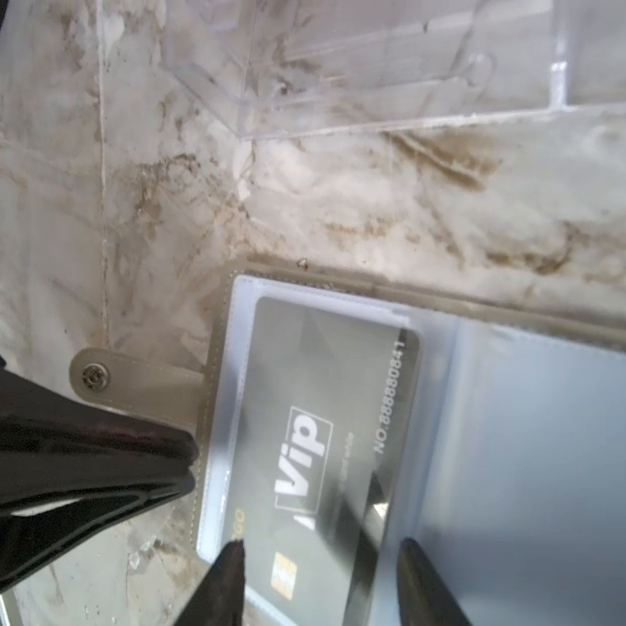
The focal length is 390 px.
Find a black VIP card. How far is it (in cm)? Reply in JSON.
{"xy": [331, 372], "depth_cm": 11.1}
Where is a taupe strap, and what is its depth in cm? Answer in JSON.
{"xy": [143, 389], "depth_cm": 14.0}
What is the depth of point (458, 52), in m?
0.096
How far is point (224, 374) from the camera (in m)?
0.134
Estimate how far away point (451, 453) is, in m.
0.098
